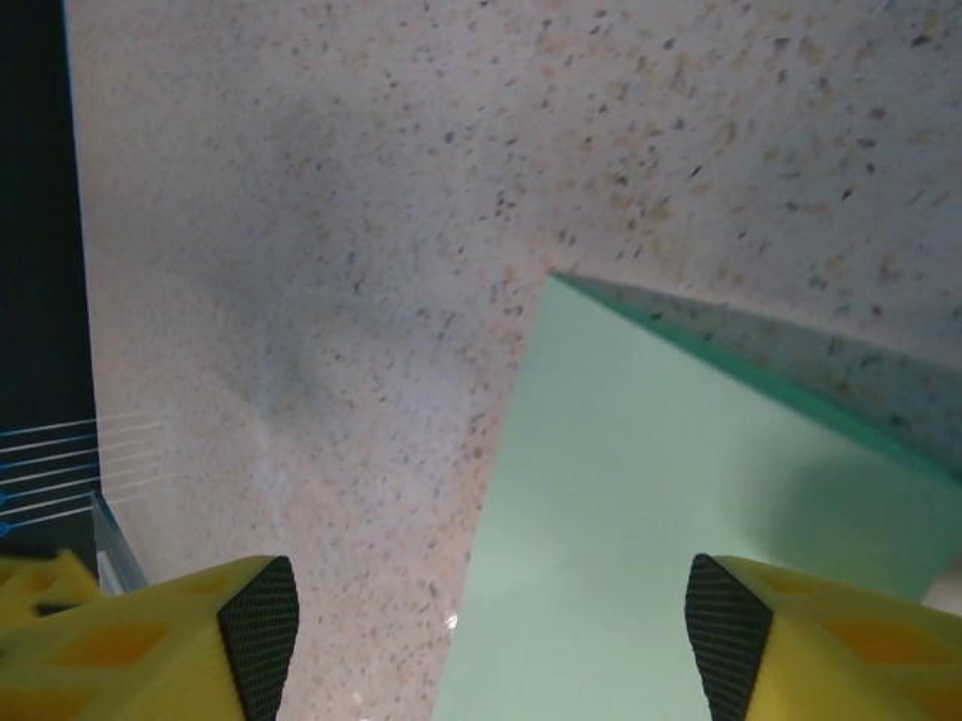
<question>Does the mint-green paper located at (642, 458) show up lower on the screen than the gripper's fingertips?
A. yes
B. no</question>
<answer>B</answer>
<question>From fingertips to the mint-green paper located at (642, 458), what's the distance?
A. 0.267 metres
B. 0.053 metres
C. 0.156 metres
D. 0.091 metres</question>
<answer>B</answer>
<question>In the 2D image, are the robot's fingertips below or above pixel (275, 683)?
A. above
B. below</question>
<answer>A</answer>
